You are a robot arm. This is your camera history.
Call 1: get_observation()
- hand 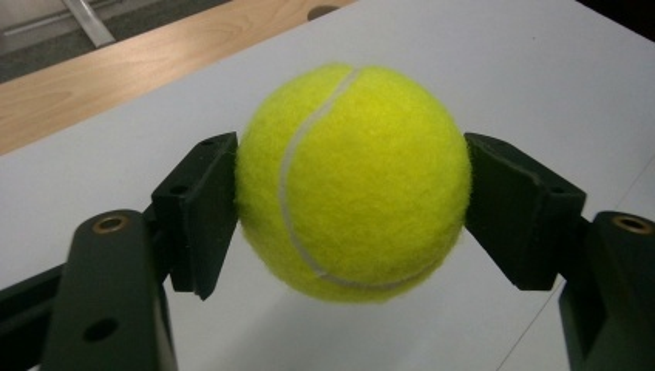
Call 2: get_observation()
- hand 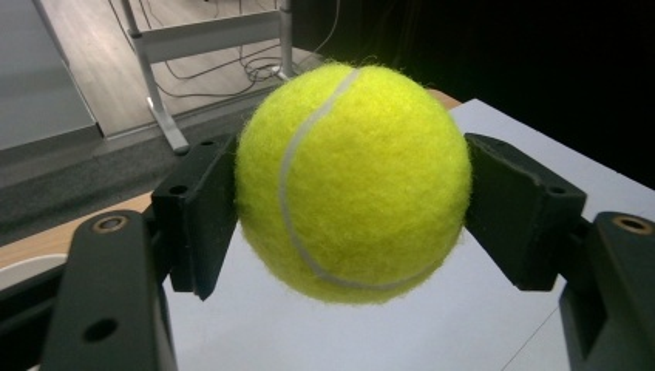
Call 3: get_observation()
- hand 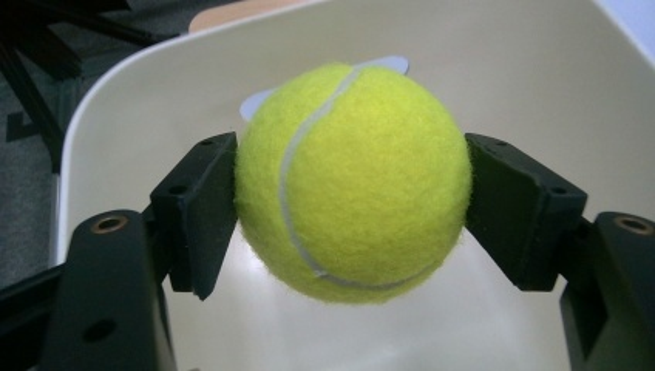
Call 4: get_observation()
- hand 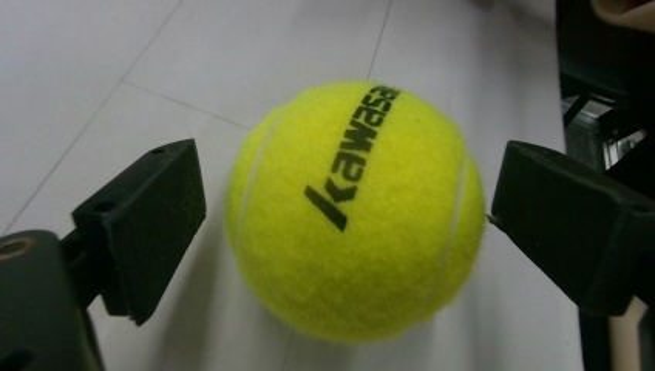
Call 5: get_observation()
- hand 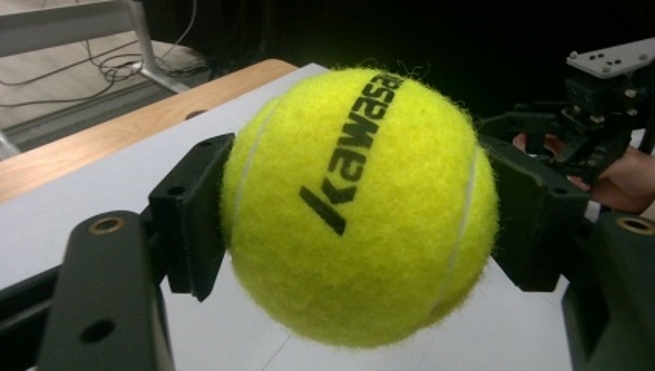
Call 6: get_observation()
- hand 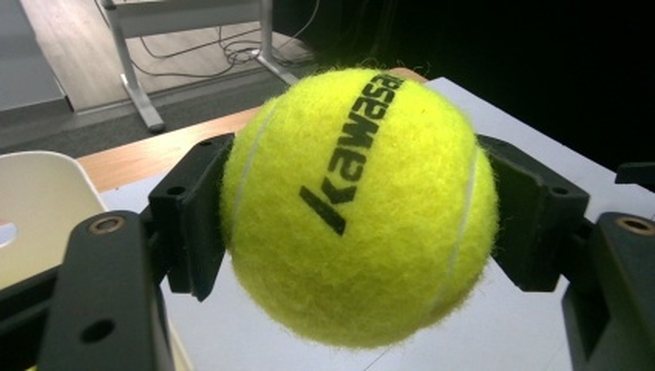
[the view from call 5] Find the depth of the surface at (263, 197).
0.072 m
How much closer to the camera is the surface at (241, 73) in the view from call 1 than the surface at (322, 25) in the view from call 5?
1.161 m
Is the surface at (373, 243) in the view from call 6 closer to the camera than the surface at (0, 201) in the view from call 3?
yes
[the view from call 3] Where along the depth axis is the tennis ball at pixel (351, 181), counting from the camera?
0.084 m
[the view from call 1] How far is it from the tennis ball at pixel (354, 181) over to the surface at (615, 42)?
0.451 m
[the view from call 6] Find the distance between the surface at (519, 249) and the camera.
0.085 m
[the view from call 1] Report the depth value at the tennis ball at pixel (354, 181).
0.083 m
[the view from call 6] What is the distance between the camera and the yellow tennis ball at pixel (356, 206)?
0.067 m
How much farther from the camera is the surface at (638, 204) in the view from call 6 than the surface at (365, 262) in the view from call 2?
0.372 m
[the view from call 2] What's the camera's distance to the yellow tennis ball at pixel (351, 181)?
0.084 m
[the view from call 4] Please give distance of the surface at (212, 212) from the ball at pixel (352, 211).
0.072 m
